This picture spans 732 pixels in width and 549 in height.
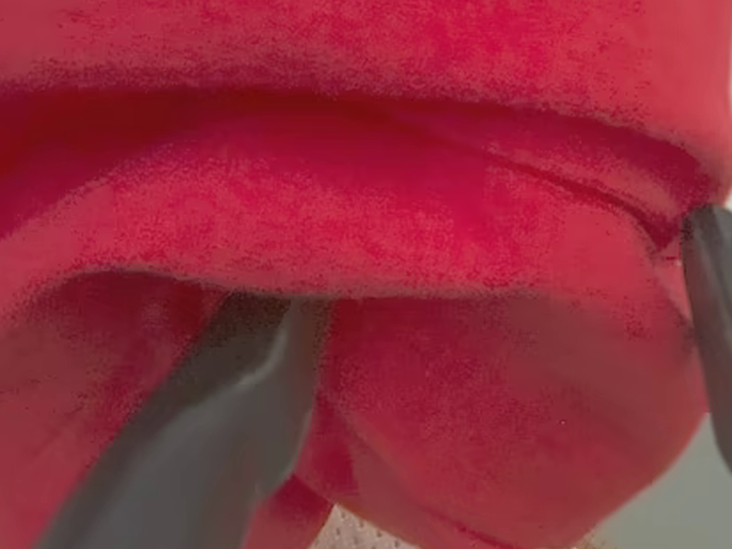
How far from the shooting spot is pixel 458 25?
0.09 metres

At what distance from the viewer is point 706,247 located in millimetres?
94

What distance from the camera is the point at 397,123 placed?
0.09 metres

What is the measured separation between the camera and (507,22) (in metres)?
0.09

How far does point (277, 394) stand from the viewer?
91mm
